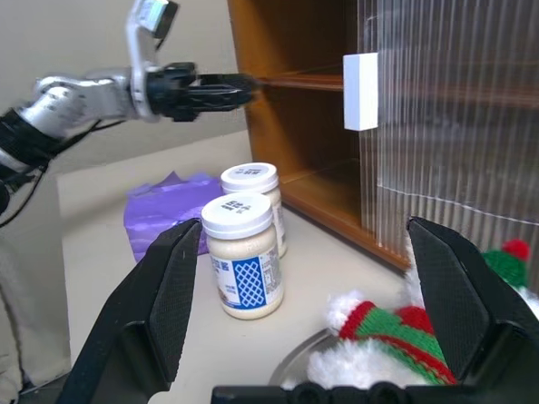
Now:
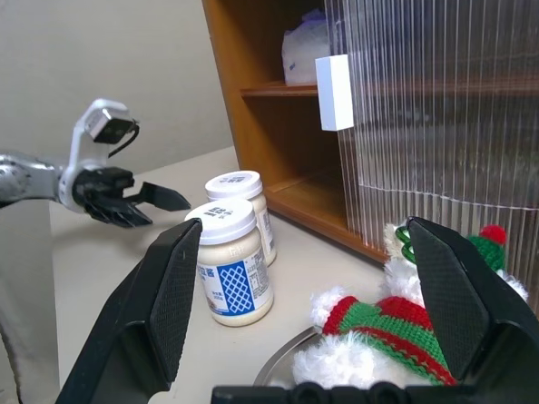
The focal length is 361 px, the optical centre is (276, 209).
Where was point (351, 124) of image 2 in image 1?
[375, 125]
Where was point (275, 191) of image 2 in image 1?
[286, 182]
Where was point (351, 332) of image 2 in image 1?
[371, 340]
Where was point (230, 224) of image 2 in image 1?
[248, 220]
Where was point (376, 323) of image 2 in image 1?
[395, 332]
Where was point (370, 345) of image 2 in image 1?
[390, 354]
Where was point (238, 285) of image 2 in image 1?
[251, 280]
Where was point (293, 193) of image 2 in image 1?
[306, 186]
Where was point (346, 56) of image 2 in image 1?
[376, 55]
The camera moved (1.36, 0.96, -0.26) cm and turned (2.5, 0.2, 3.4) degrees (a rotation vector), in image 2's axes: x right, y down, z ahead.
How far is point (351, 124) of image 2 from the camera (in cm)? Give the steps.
In image 1: (375, 125)
Lens distortion: small
Corrected for the turn = (375, 125) rotated by (-2.5, -0.2, -3.4) degrees = (368, 136)
Parallax in x = 368 - 351 = 17 px
Pixels from centre = 368 - 276 = 92 px
Depth = (focal length * move right - pixels from centre * move ahead) / parallax = (361 * 1.36 - 92 * (-0.26)) / 17 = (490.96 - (-23.92)) / 17 = 514.88 / 17 = 30.3 cm
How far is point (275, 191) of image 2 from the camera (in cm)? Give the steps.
In image 1: (286, 182)
Lens distortion: small
Corrected for the turn = (286, 182) rotated by (-2.5, -0.2, -3.4) degrees = (284, 197)
Parallax in x = 284 - 275 = 9 px, too small to triangulate
Estimated depth ≈ 49.7 cm
